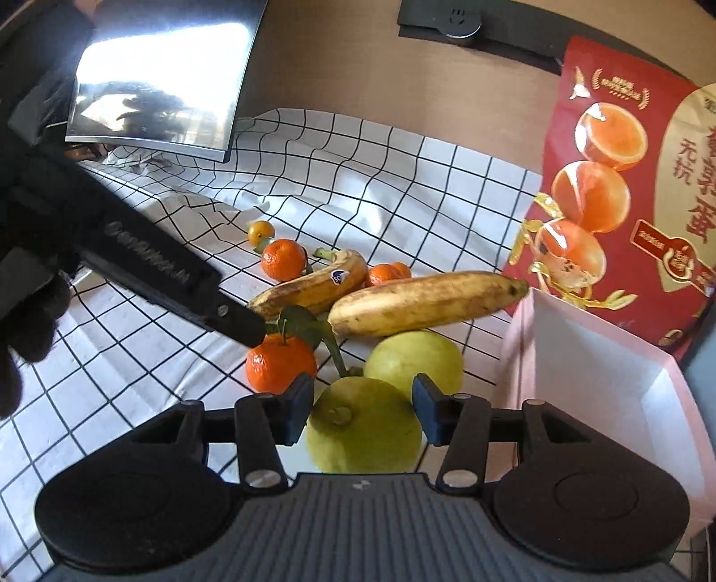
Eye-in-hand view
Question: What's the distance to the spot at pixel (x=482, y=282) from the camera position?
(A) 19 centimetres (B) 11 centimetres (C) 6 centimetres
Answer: (A)

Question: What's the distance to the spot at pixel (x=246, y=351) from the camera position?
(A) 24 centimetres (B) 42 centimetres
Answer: (A)

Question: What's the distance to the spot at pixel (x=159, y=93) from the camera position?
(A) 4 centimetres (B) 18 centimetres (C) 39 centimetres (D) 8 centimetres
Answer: (C)

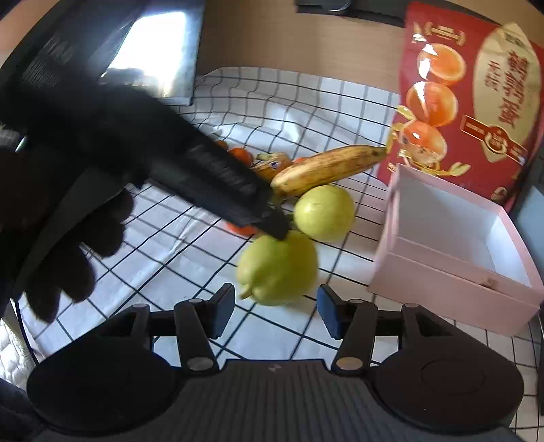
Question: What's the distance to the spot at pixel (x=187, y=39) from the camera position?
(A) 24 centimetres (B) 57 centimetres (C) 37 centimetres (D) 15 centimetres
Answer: (C)

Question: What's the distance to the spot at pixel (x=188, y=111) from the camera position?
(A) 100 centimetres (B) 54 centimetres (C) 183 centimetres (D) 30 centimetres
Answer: (B)

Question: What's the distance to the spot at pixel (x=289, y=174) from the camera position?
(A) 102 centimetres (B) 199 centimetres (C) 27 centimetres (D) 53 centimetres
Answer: (C)

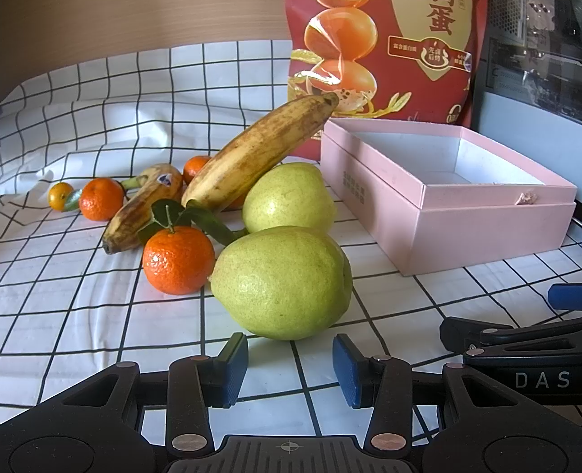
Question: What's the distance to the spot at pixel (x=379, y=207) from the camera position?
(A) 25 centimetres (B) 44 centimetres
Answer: (A)

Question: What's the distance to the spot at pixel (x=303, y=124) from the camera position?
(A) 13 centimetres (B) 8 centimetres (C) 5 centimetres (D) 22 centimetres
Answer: (D)

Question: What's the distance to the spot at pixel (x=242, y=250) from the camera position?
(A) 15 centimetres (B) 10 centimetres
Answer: (A)

